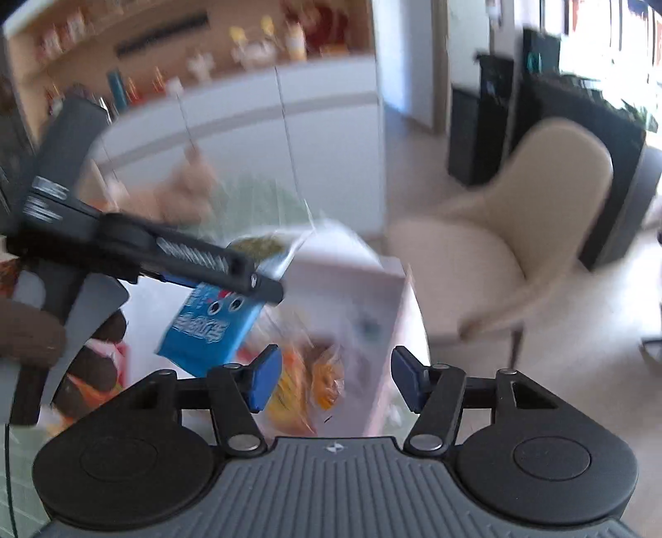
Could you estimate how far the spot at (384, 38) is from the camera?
2.446 metres

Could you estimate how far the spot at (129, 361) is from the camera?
0.324 metres

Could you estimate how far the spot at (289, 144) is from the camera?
1.240 metres

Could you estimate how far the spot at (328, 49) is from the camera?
1.129 metres

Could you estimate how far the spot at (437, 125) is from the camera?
2.686 metres

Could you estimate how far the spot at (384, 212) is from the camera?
1.602 metres

